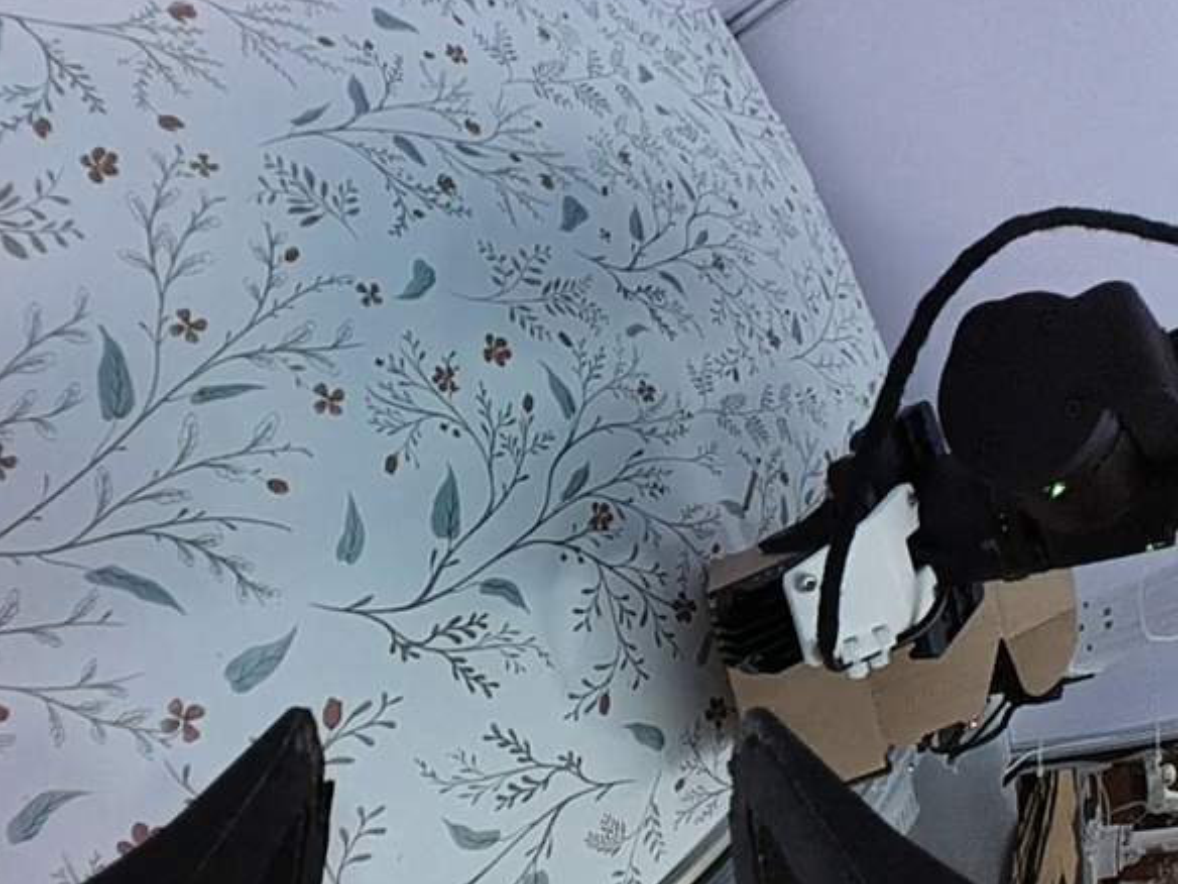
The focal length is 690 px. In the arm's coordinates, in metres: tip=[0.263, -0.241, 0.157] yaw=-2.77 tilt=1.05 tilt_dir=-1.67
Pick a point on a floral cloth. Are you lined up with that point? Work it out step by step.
Floral cloth: at (374, 295)
Where the gripper would land if it went straight down: (241, 706)
Gap right in the image: about 0.034 m
Gap up in the image: about 0.173 m
Image right, in the arm's axes = (cos(yaw), sin(yaw)) = (cos(-2.77), sin(-2.77)) = (-0.932, -0.363)
Image up, in the arm's axes = (-sin(yaw), cos(yaw)) = (0.363, -0.932)
Move = gap right * image right + gap up * image up = 0.034 * (-0.932, -0.363) + 0.173 * (0.363, -0.932) = (0.031, -0.174) m
Target = tip + move = (0.263, -0.241) + (0.031, -0.174) = (0.294, -0.415) m
Length of the move = sqrt(0.031^2 + (-0.174)^2) = 0.177 m
Lined up (within 0.02 m)? 0.177 >= 0.02, so no
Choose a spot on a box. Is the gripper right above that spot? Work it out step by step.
Box: at (848, 719)
Where the gripper would land if it went straight down: (241, 706)
Gap right in the image: about 0.245 m
Gap up in the image: about -0.010 m
Image right, in the arm's axes = (cos(yaw), sin(yaw)) = (cos(-2.77), sin(-2.77)) = (-0.932, -0.363)
Image up, in the arm's axes = (-sin(yaw), cos(yaw)) = (0.363, -0.932)
Move = gap right * image right + gap up * image up = 0.245 * (-0.932, -0.363) + (-0.010) * (0.363, -0.932) = (-0.232, -0.080) m
Target = tip + move = (0.263, -0.241) + (-0.232, -0.080) = (0.031, -0.321) m
Length of the move = sqrt((-0.232)^2 + (-0.080)^2) = 0.245 m
Lined up (within 0.02 m)? 0.245 >= 0.02, so no
